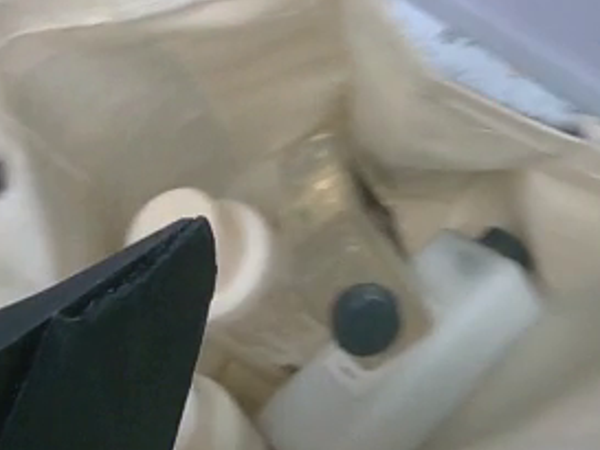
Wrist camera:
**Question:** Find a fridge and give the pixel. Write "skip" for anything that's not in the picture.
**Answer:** skip

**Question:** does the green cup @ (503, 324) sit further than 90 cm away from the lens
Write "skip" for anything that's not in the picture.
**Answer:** skip

**Question:** Point to a white bottle, then give the depth in cm. Write "skip" for anything that's not in the picture.
**Answer:** (403, 402), 45 cm

